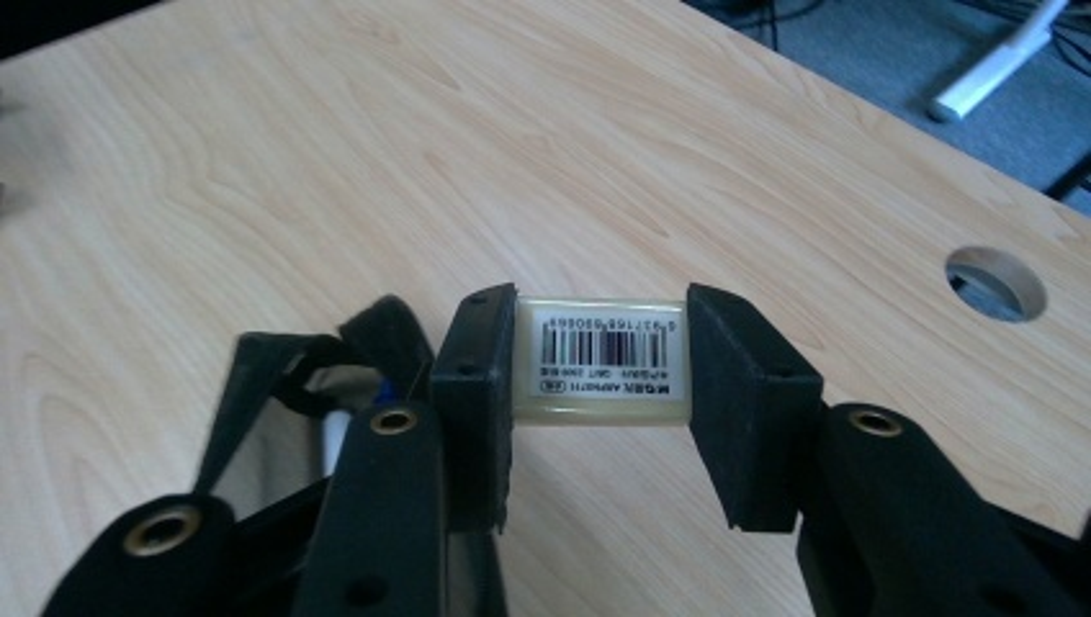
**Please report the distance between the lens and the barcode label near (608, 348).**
I'd estimate 10.5 centimetres.

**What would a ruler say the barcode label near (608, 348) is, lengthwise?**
Estimated 2.8 centimetres.

